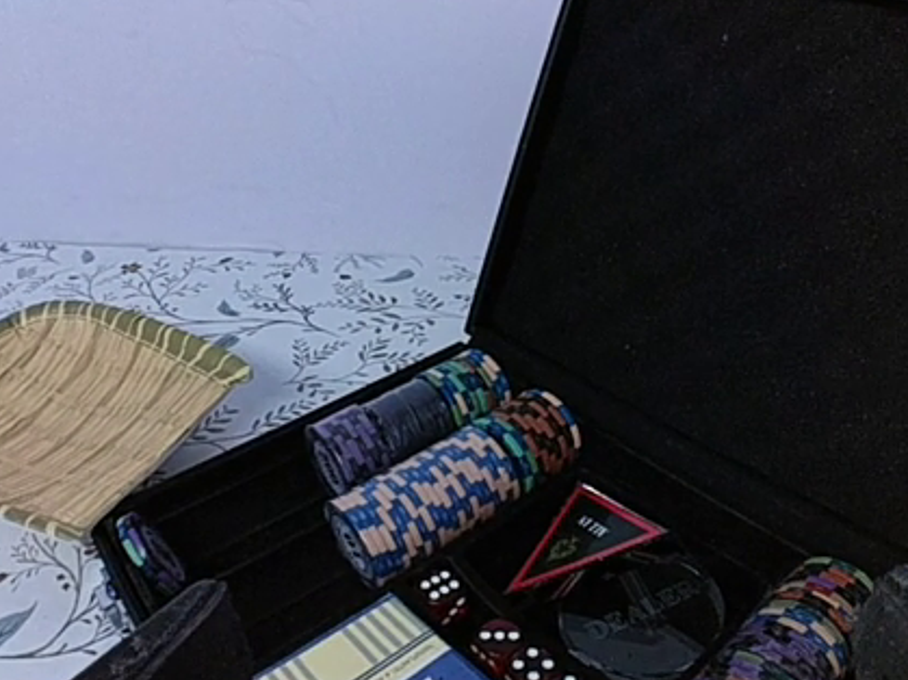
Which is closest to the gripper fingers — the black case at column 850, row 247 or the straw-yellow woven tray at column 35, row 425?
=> The black case
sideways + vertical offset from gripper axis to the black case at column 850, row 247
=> Right by 11.2 cm, then down by 2.1 cm
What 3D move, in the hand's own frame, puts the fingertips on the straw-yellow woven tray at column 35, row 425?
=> Left by 27.2 cm, then down by 13.5 cm, then forward by 19.1 cm
